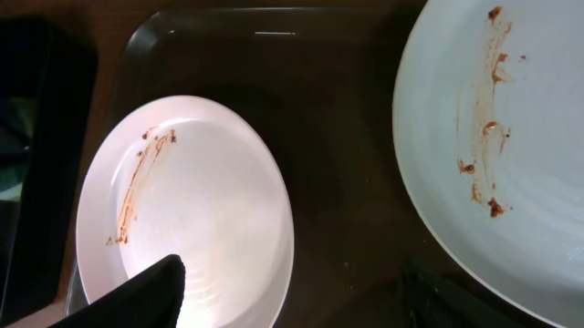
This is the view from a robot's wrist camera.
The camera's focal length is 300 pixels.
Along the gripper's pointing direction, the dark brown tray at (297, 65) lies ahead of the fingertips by 0.133 m.
